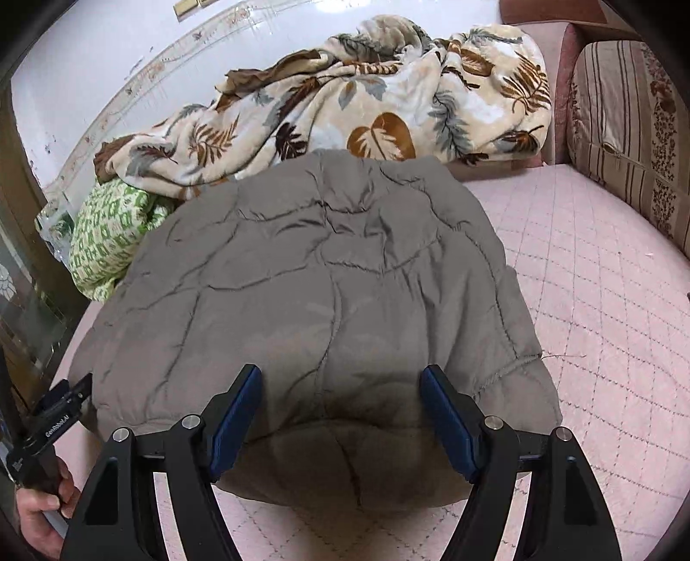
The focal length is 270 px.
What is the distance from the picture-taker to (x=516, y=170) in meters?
0.37

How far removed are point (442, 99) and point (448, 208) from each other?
27.3cm

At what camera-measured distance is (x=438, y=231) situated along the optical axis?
18.0cm

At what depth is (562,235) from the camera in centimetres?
22.5

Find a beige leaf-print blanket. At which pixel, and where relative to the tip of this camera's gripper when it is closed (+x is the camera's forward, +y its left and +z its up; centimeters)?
[353, 104], offset (22.3, -2.1, 35.4)

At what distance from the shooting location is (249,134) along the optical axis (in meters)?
0.39

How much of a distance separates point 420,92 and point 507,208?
227 millimetres

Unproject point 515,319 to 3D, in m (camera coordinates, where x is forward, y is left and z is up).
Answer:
(0.122, -0.096, -0.012)

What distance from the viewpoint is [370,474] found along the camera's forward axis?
96 mm

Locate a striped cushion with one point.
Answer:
(621, 128)

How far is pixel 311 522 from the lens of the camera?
130 mm

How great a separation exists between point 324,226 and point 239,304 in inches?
3.73

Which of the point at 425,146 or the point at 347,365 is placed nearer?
the point at 347,365

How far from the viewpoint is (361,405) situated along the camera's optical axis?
0.11 m

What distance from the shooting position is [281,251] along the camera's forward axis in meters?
0.20

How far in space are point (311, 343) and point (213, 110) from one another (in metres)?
0.61

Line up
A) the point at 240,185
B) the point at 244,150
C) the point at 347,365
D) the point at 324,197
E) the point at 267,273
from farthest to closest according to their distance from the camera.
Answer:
the point at 244,150
the point at 240,185
the point at 324,197
the point at 267,273
the point at 347,365

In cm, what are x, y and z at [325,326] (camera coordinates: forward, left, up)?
(14.1, 0.7, -1.5)

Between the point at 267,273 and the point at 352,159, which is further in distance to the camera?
the point at 352,159
